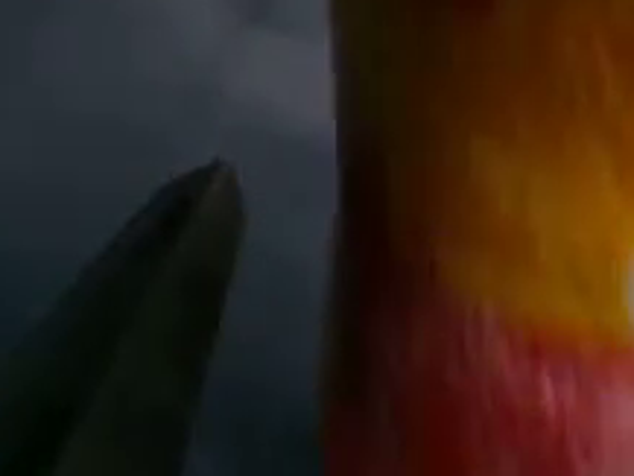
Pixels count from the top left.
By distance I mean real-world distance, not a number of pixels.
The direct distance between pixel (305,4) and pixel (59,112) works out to 84 millimeters.
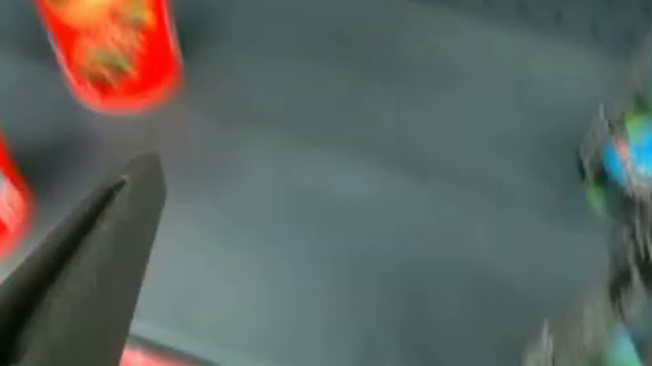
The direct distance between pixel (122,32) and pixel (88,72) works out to 32 millimeters.
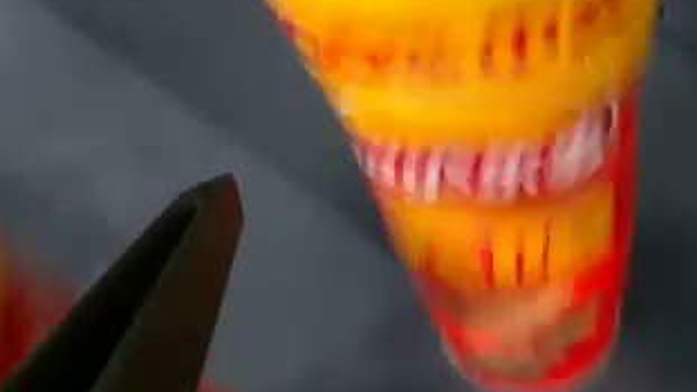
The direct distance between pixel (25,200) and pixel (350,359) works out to 172 millimeters.
